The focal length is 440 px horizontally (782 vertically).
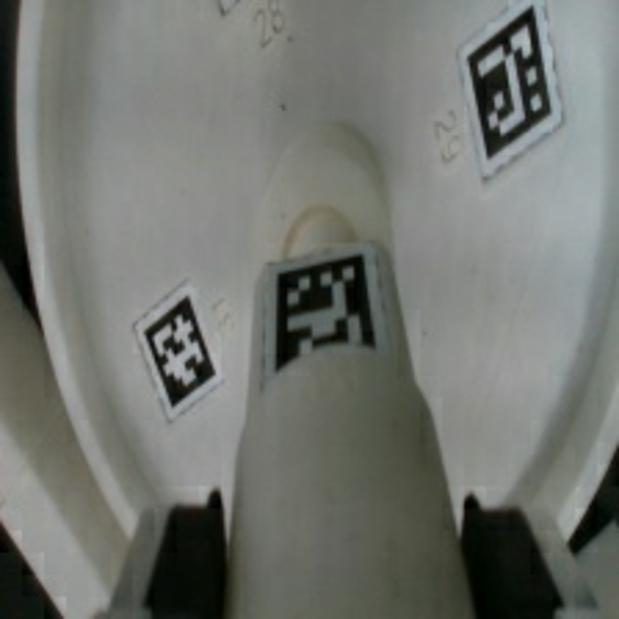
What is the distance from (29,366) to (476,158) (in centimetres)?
16.1

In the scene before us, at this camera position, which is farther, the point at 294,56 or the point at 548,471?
the point at 548,471

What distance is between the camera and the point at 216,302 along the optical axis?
0.523ft

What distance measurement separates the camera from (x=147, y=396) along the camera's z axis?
0.170 m

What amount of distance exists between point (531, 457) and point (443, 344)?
0.042 meters

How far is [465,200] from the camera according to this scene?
0.471ft

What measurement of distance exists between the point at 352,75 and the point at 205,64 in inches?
1.87

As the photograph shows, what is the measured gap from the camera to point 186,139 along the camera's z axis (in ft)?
0.485

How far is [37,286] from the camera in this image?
154 mm

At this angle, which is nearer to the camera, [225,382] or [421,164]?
[421,164]

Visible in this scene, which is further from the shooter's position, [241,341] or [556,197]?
[241,341]

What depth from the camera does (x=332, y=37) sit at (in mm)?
137

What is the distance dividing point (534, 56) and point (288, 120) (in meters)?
0.076

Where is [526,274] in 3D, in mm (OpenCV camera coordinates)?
(71, -6, 147)

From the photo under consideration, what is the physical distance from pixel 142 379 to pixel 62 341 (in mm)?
28

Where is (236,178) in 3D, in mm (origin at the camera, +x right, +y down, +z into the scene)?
(-27, -24, 149)

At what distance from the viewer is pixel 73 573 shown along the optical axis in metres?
0.158

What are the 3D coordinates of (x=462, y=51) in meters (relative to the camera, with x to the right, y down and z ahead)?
(0.046, -0.044, 0.134)

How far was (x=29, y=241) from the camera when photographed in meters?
0.153

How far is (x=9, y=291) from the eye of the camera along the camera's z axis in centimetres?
16.1

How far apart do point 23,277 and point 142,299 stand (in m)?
0.048
